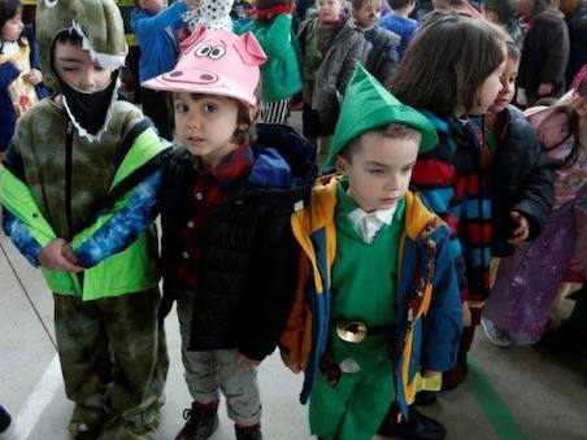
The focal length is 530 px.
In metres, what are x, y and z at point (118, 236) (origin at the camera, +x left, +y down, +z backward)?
(0.58, 0.05, -1.68)

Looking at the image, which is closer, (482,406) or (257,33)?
(482,406)

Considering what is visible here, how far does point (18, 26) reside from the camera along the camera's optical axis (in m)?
3.52

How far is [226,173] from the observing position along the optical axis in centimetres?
163

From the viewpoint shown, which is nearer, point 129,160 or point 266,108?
point 129,160

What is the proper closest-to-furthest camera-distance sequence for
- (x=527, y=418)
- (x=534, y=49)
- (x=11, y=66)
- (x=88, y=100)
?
(x=88, y=100) < (x=527, y=418) < (x=11, y=66) < (x=534, y=49)

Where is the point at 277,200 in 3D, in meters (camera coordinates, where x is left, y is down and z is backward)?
(0.06, -0.06, -1.64)

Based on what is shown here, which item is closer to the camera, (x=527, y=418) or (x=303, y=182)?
(x=303, y=182)

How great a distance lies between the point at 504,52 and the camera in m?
1.89

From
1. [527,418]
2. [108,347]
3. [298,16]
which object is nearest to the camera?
[108,347]

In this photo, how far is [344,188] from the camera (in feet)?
5.77

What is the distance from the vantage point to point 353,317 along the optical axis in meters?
1.90

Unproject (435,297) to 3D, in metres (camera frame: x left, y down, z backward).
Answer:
(-0.45, 0.24, -1.86)

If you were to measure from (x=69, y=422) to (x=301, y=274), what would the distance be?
51.5 inches

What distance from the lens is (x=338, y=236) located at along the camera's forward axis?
178 cm

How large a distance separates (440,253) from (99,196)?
3.69 ft

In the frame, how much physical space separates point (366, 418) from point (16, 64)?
3.28 metres

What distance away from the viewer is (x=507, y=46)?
2.19m

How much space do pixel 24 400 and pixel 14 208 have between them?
116cm

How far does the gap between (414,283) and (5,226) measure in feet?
4.61

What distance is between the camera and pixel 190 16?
3.13 m

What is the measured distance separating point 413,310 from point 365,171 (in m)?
0.48

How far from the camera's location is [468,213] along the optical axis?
217 cm
